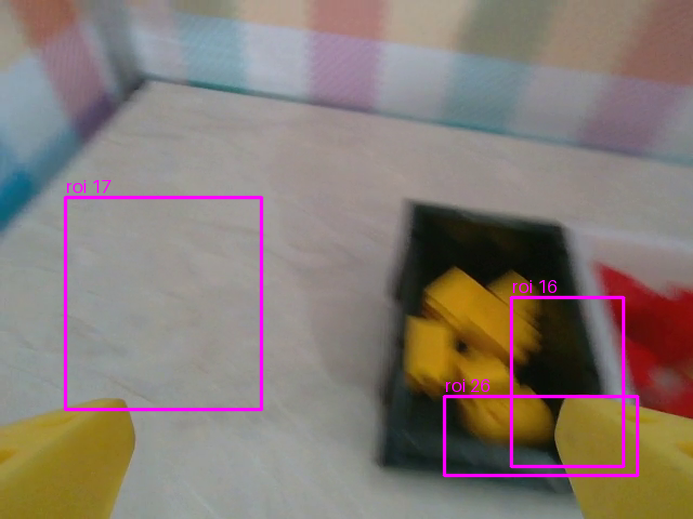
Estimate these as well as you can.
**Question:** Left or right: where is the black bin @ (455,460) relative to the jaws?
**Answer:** right

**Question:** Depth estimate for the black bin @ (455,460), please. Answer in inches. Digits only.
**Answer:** 9.8

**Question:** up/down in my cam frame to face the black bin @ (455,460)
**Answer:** down

